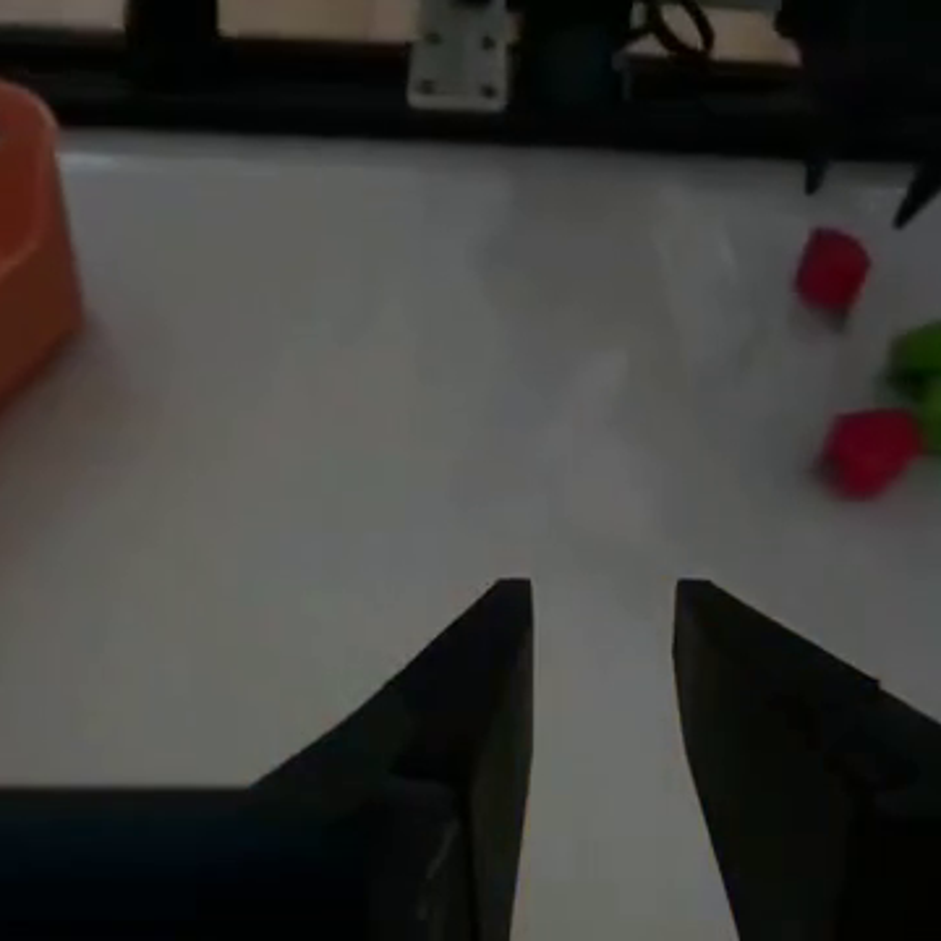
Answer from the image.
Q: Hand placement for shoving the small red pepper at (876, 443) away from the gripper: right or left side of it, from the camera's view?
a: right b: left
A: b
Q: Swinging the camera right or left: which one points it more away from the small red pepper at (876, 443)?
a: right b: left
A: b
